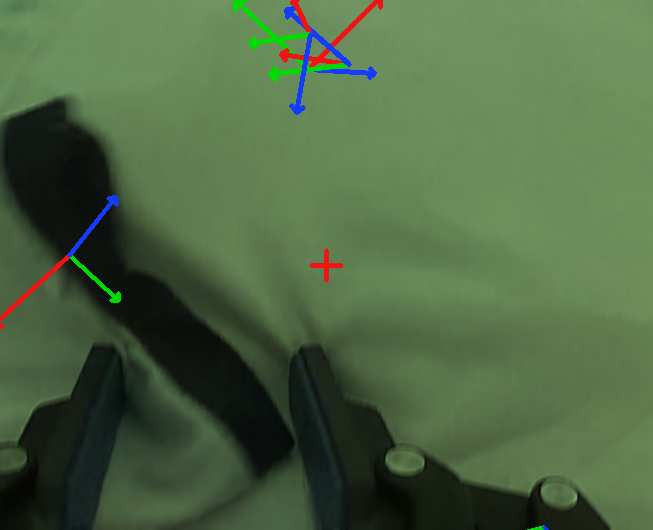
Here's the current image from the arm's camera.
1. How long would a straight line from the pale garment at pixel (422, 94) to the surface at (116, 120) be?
0.094 metres
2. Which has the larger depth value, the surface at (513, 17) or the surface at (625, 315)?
The surface at (513, 17)
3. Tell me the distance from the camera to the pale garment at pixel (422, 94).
0.154 metres
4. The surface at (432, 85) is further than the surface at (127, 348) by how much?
0.051 metres
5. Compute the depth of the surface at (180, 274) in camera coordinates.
0.120 metres
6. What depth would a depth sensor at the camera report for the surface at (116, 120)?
0.148 metres
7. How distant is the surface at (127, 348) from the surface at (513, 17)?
0.171 metres
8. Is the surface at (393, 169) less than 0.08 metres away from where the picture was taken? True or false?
False
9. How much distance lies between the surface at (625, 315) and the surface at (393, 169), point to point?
0.073 metres
